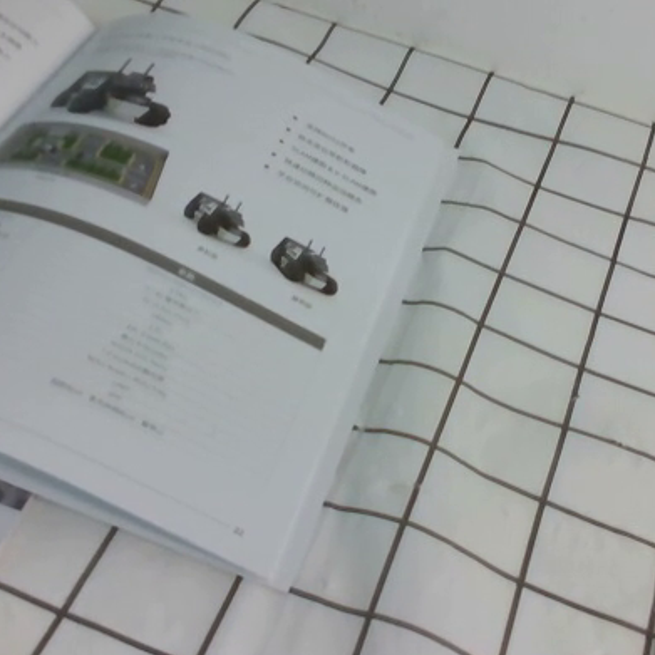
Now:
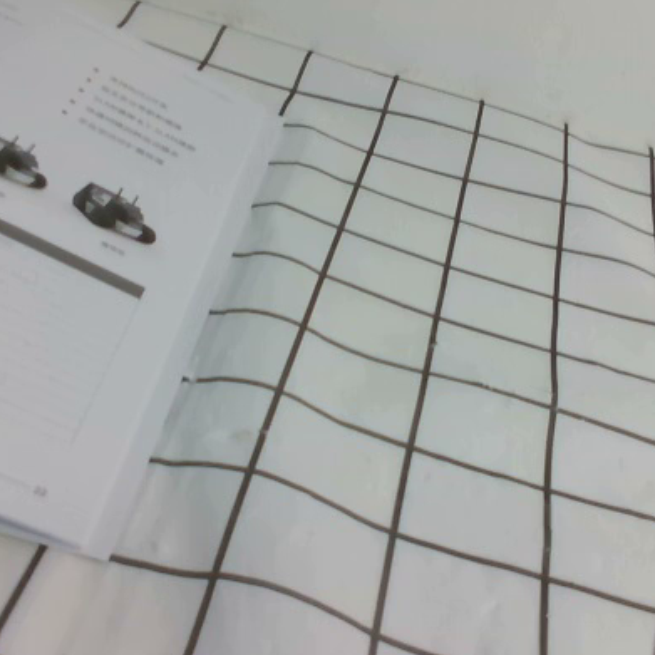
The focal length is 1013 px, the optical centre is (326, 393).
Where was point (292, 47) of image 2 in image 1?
[473, 69]
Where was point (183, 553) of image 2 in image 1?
[346, 591]
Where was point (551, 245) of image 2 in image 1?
out of view
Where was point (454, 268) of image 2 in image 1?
[605, 315]
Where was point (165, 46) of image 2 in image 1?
[356, 77]
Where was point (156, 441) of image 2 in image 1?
[329, 486]
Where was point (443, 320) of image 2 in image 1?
[587, 372]
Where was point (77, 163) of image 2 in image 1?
[275, 217]
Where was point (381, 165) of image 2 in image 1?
[546, 200]
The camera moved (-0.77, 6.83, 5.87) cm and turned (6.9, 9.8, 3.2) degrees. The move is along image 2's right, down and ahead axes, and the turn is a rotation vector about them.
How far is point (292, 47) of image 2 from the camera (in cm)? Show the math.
Match in image 1: (473, 69)
Lens distortion: small
Corrected for the turn = (473, 69) rotated by (-6.9, -9.8, -3.2) degrees = (283, 199)
Parallax in y = 199 - 47 = 152 px
Pixels from centre = 199 - 393 = -194 px
Depth = (focal length * move down - pixels from centre * move ahead) / parallax = (1013 * 6.83 - (-194) * 5.87) / 152 = (6918.79 - (-1138.78)) / 152 = 8057.57 / 152 = 53.0 cm
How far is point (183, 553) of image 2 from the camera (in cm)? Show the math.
Match in image 1: (346, 591)
Lens distortion: small
Corrected for the turn = (346, 591) rotated by (-6.9, -9.8, -3.2) degrees = (184, 728)
Parallax in y = 728 - 553 = 175 px
Pixels from centre = 728 - 393 = 335 px
Depth = (focal length * move down - pixels from centre * move ahead) / parallax = (1013 * 6.83 - 335 * 5.87) / 175 = (6918.79 - 1966.45) / 175 = 4952.34 / 175 = 28.3 cm
